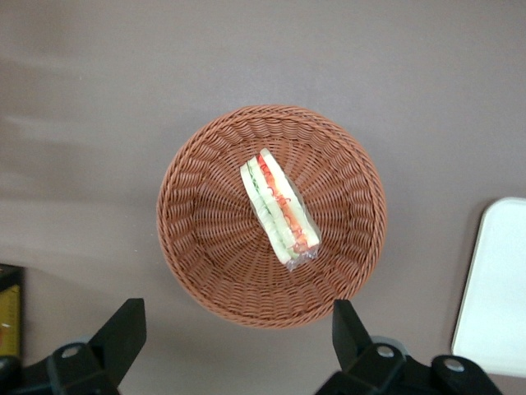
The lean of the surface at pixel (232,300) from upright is 33 deg.
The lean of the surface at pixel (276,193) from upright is 44 deg.
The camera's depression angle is 81 deg.
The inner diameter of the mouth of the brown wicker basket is 10.7 inches.
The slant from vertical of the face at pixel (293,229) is 55 deg.
